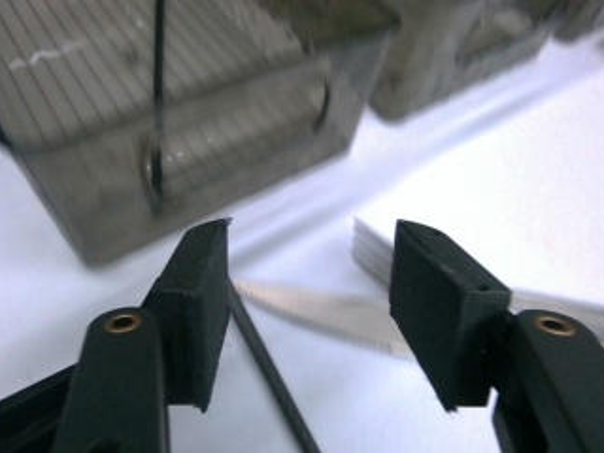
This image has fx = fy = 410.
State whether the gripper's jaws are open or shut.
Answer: The jaws are open, with a clear gap between them.
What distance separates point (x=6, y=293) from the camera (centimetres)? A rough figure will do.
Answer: roughly 17 centimetres
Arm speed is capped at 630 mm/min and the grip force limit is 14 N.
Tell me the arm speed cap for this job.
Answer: 630 mm/min
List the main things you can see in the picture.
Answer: Gripper fingers, grey baskets, dark thin rod, pale strip, white slab
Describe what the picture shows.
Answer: Two black gripper fingers reach over a white surface with a dark thin rod, a pale strip and a white slab, with grey baskets behind them.
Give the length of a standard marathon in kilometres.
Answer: A standard marathon is 42.195 kilometres long.
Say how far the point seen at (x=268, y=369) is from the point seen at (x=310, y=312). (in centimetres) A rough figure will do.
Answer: roughly 3 centimetres
